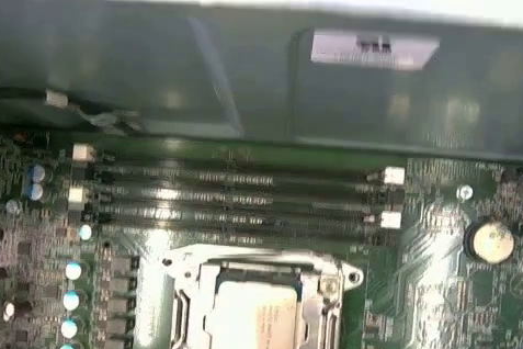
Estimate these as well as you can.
Which has fewer pixel columns between it and the image's left edge: the coin battery at x=491, y=240 or the cpu?
(1) the cpu
(2) the coin battery
Answer:
(1)
Suppose a haze effect is added that grows stronger toward the top of the picture; which of the cpu or the coin battery at x=491, y=240 looks hazier?
(1) the cpu
(2) the coin battery
Answer:
(2)
If the cpu were knocked directly away from the coin battery at x=491, y=240, would it slide toward the right or left edge of the picture?
(1) right
(2) left
Answer:
(2)
In standard image coordinates, is the x value of the green motherboard at x=438, y=306 greater than half the image width?
(1) no
(2) yes
Answer:
(2)
Is the green motherboard at x=438, y=306 most distant from the right or left edge of the photo?
(1) left
(2) right
Answer:
(1)
